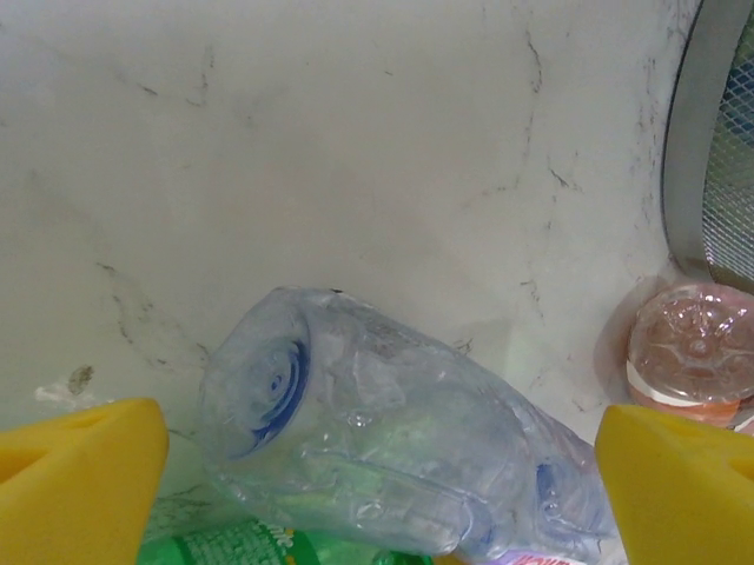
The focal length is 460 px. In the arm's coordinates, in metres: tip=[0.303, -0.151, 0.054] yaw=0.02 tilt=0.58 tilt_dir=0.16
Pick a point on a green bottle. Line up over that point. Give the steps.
Green bottle: at (250, 542)
Spot straight below the gripper: (367, 409)
Gap right in the image ≈ -0.025 m
Gap up in the image ≈ -0.050 m
Image right, in the arm's axes = (cos(yaw), sin(yaw)) = (cos(0.02), sin(0.02)) = (1.000, 0.020)
Image up, in the arm's axes = (-sin(yaw), cos(yaw)) = (-0.020, 1.000)
Move = gap right × image right + gap up × image up = -0.025 × (1.000, 0.020) + (-0.050) × (-0.020, 1.000) = (-0.024, -0.051) m
New position = tip + move = (0.303, -0.151) + (-0.024, -0.051) = (0.279, -0.202) m
Distance to move = √((-0.024)² + (-0.051)²) = 0.056 m
Lined up already (within 0.02 m)? 0.056 ≥ 0.02, so no
